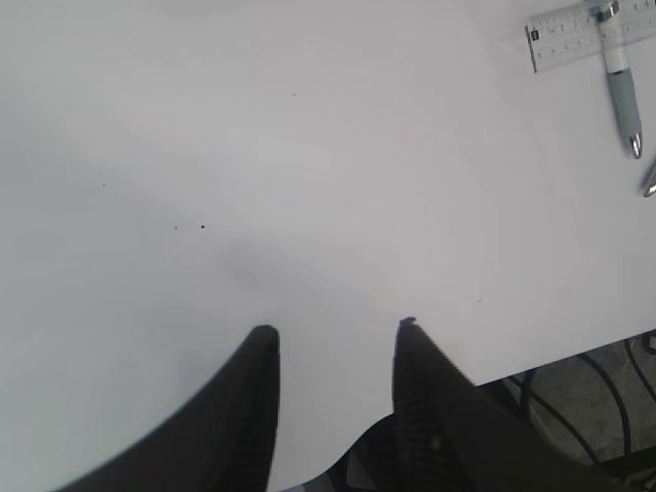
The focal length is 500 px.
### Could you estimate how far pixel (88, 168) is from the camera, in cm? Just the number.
23.2

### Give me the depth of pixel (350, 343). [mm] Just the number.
280

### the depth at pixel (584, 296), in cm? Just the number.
31.7

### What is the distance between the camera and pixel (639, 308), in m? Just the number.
0.330

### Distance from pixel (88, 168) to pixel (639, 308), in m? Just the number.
0.335

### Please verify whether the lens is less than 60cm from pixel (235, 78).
yes

